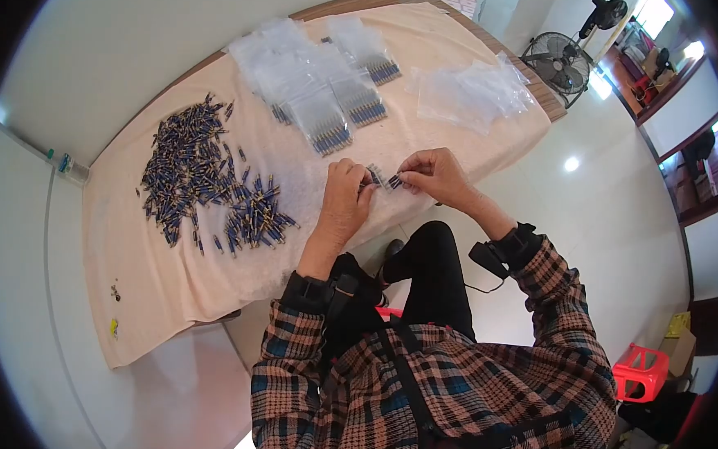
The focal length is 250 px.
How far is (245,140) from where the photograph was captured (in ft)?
1.426

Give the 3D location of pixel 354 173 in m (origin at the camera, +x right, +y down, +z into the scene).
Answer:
(-0.006, -0.072, 0.353)

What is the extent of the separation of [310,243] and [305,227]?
0.166 ft

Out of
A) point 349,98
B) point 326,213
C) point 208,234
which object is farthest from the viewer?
point 349,98

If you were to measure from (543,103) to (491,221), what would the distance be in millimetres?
416

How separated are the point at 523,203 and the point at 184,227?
1480mm

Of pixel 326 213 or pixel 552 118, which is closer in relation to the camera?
pixel 326 213

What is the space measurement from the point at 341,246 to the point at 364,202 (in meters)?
0.074

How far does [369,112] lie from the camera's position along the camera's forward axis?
1.405 ft

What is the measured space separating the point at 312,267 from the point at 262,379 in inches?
6.88

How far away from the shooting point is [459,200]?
1.040 ft

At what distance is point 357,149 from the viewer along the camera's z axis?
416mm

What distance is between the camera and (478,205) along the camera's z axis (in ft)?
1.014

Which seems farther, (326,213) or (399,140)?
(399,140)

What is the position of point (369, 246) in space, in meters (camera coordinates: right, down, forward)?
(0.049, 0.101, 1.134)

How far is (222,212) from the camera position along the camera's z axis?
0.400 metres

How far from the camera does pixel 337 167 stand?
367 mm

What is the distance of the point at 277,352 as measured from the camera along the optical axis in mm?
299

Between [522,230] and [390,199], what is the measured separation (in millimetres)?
206

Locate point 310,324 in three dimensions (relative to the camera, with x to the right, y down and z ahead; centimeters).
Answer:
(-6.6, 13.5, 31.8)

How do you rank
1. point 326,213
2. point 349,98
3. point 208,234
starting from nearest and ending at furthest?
point 326,213 < point 208,234 < point 349,98

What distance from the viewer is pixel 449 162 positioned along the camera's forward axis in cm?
31.9
